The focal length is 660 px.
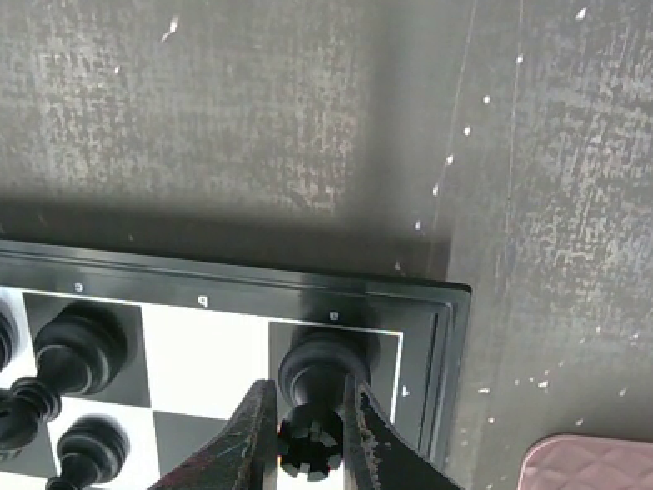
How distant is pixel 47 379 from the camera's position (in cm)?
16.3

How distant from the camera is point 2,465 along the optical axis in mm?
211

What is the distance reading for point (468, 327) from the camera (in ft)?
0.616

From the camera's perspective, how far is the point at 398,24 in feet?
0.525

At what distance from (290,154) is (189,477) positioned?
10.6 centimetres

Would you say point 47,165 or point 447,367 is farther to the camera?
point 47,165

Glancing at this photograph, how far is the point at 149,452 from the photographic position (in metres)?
0.198

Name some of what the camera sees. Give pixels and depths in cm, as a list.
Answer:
- board (207, 349): 18.0 cm

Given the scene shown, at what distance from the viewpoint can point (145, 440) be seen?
0.646 feet

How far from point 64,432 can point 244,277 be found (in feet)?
0.262

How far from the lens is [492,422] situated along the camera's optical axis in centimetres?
19.9

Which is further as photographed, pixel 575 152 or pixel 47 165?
pixel 47 165

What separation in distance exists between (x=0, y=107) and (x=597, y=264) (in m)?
0.169

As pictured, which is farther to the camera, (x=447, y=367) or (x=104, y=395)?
(x=104, y=395)

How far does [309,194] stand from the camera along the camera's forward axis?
7.09 inches

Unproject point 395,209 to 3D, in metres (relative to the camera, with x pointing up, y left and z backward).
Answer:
(0.009, -0.019, -0.177)

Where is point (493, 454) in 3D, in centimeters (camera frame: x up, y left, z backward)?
(-6.7, -5.4, -20.4)

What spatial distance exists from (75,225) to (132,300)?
0.115 feet
